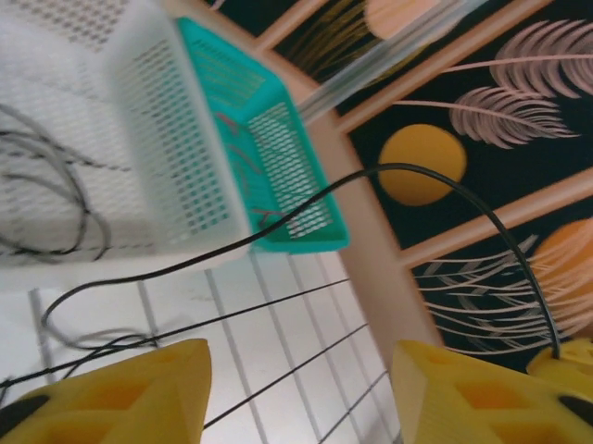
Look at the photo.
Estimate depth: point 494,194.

71.7 cm

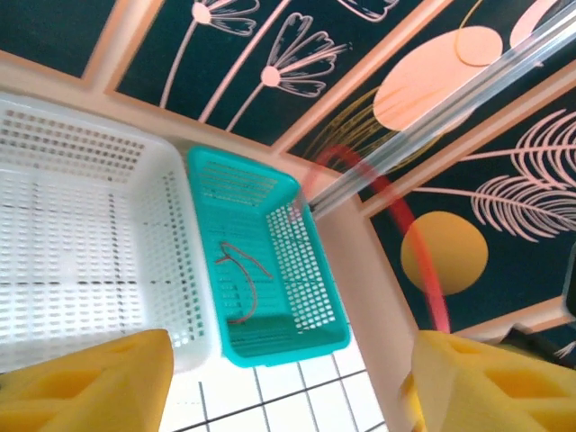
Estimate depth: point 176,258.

48.5 cm

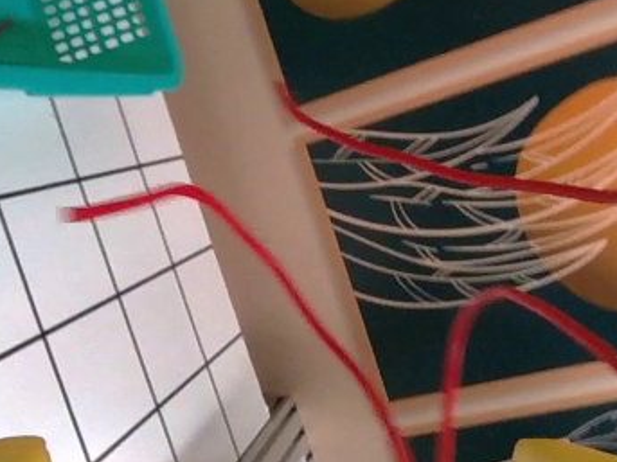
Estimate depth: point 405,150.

76.4 cm

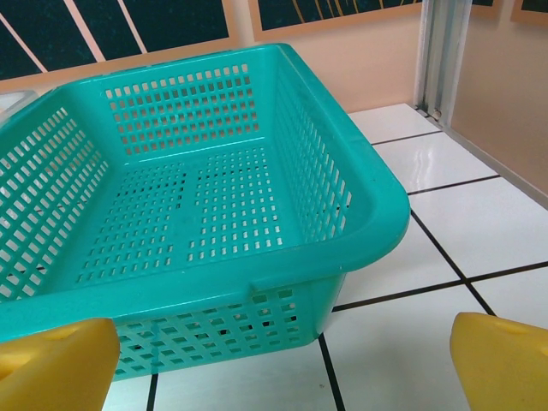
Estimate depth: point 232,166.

38.0 cm

